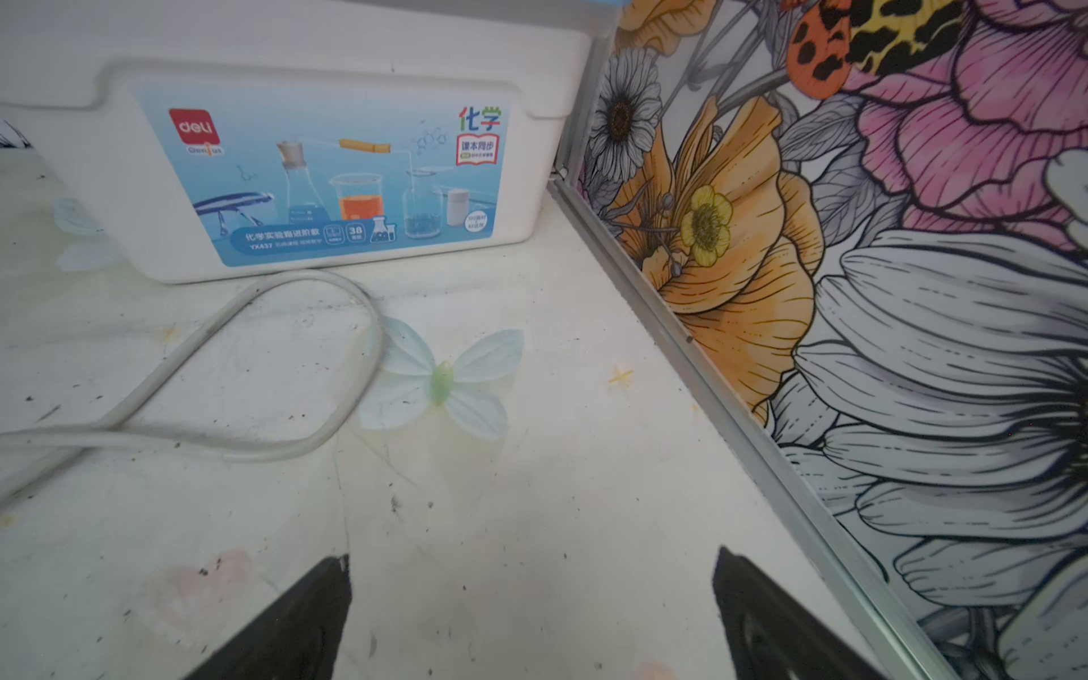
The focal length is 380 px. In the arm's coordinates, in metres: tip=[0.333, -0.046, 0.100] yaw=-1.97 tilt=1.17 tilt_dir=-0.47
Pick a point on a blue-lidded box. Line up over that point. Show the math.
Blue-lidded box: pixel (324, 171)
Spot straight below the gripper: (500, 629)
Gap right in the picture ≈ -0.122 m
Gap up in the picture ≈ 0.197 m
Picture right, in the arm's axes = (cos(yaw), sin(yaw)) = (cos(-1.97), sin(-1.97)) = (-0.389, -0.921)
Picture up, in the arm's axes = (-sin(yaw), cos(yaw)) = (0.921, -0.389)
Move = gap right * picture right + gap up * picture up = -0.122 * (-0.389, -0.921) + 0.197 * (0.921, -0.389) = (0.229, 0.036) m
New position = tip + move = (0.333, -0.046) + (0.229, 0.036) = (0.562, -0.010) m
Distance to move = sqrt(0.229^2 + 0.036^2) = 0.232 m
Already lined up (within 0.02 m)? 0.232 >= 0.02, so no
